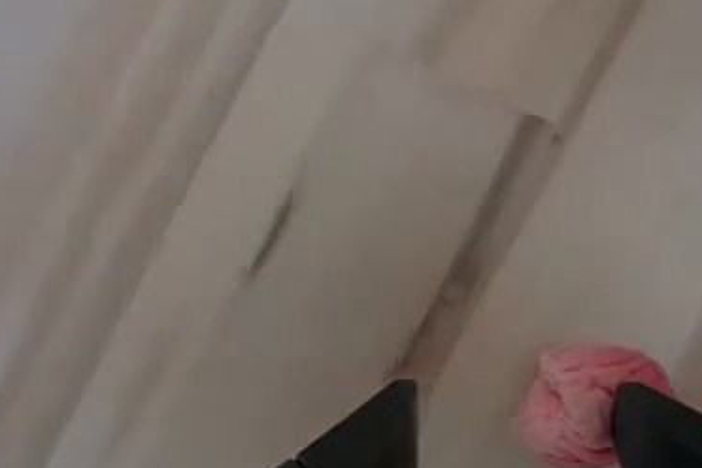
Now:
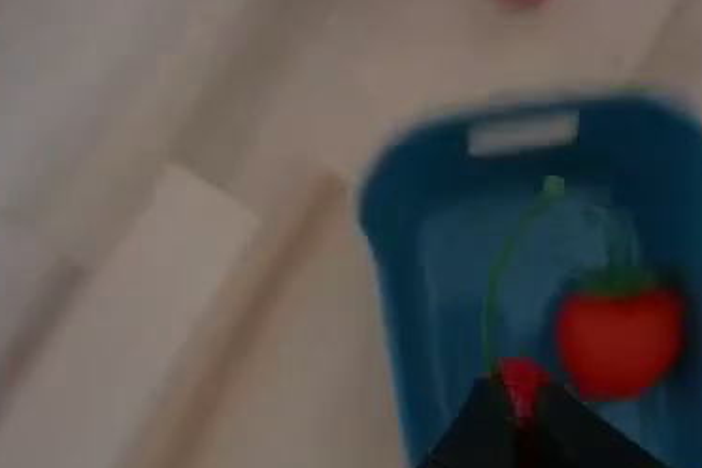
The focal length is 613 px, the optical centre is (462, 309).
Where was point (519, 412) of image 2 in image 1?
on the gripper
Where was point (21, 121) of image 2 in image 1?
out of view
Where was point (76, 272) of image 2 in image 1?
[542, 121]
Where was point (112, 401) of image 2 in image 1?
[623, 332]
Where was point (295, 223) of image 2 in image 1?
out of view
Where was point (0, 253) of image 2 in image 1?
[412, 99]
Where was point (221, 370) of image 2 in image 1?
out of view
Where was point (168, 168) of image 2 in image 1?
out of view
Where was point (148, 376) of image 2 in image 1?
[680, 287]
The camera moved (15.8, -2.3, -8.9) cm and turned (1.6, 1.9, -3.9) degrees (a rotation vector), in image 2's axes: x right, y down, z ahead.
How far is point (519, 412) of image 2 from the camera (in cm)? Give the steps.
Same point in image 1: it moves with the camera, so can't triangulate
Depth ≈ 9.2 cm
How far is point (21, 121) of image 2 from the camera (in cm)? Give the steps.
Same point in image 1: out of view, so can't triangulate
Depth ≈ 22.5 cm
